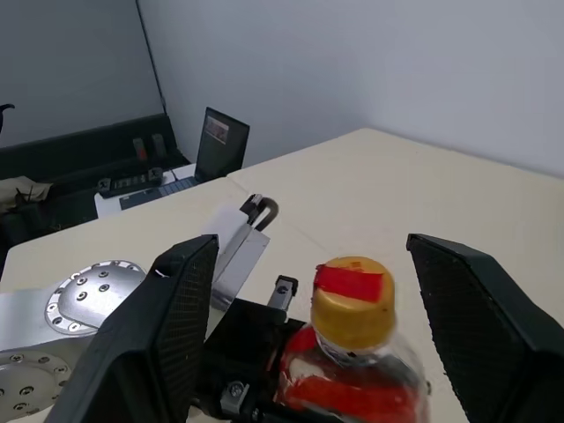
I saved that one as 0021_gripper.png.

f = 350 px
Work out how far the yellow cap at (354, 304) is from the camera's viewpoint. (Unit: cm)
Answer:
In camera coordinates, the yellow cap at (354, 304) has a depth of 10.8 centimeters.
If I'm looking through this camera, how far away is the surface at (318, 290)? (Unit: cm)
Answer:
The photo places the surface at (318, 290) at a depth of 11.5 centimeters.
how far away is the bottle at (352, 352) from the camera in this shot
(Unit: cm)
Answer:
Relative to the camera, the bottle at (352, 352) sits at a depth of 11.9 centimeters.
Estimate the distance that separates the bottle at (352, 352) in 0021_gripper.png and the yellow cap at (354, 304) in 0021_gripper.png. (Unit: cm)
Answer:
The distance from the bottle at (352, 352) in 0021_gripper.png to the yellow cap at (354, 304) in 0021_gripper.png is 2.3 centimeters.
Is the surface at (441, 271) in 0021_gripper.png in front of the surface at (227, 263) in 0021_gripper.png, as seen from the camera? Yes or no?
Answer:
Yes.
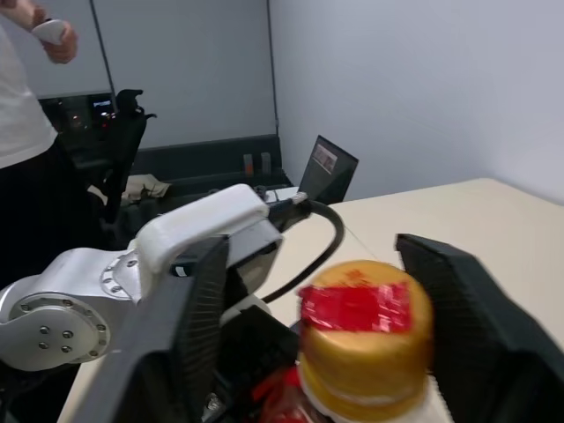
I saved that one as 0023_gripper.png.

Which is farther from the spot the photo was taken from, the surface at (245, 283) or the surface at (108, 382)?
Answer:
Of the surface at (245, 283) and the surface at (108, 382), the one with the larger depth is the surface at (245, 283).
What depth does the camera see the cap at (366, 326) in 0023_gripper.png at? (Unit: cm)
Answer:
Measured from the camera, the cap at (366, 326) in 0023_gripper.png is 7.5 centimeters away.
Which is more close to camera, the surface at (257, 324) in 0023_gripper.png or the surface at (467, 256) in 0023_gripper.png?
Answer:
Of the surface at (257, 324) in 0023_gripper.png and the surface at (467, 256) in 0023_gripper.png, the camera is closer to the surface at (467, 256) in 0023_gripper.png.
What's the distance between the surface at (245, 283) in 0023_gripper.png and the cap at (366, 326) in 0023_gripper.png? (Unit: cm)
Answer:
In the real scene, the surface at (245, 283) in 0023_gripper.png and the cap at (366, 326) in 0023_gripper.png are separated by 7.2 centimeters, point to point.
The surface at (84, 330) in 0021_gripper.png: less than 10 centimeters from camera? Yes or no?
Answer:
No.
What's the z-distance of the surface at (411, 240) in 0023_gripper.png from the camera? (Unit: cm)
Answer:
The surface at (411, 240) in 0023_gripper.png appears at a camera distance of 9.3 centimeters.
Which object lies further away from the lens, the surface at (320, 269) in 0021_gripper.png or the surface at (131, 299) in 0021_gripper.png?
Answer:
From the camera's viewpoint, the farther of the surface at (320, 269) in 0021_gripper.png and the surface at (131, 299) in 0021_gripper.png is the surface at (320, 269) in 0021_gripper.png.
